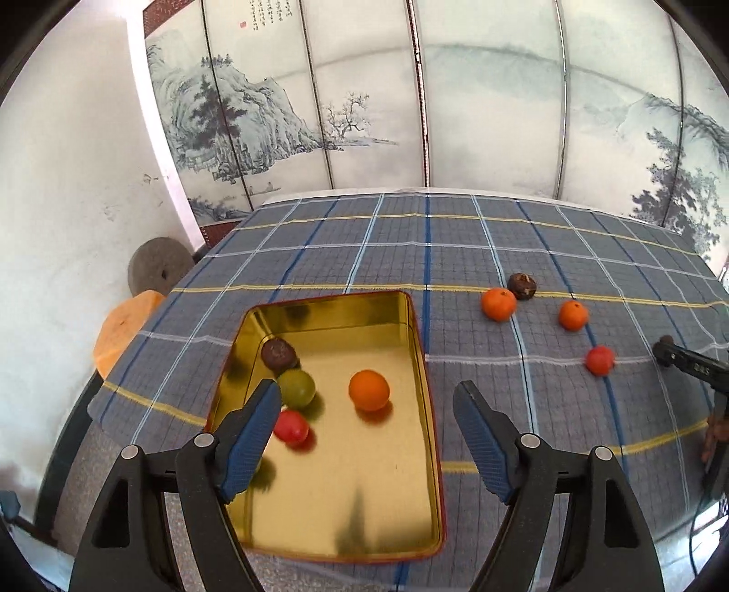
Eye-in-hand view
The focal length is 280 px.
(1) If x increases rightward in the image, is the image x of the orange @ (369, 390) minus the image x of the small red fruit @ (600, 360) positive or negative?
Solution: Negative
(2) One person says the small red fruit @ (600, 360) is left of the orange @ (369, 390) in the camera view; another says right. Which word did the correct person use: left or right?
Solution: Right
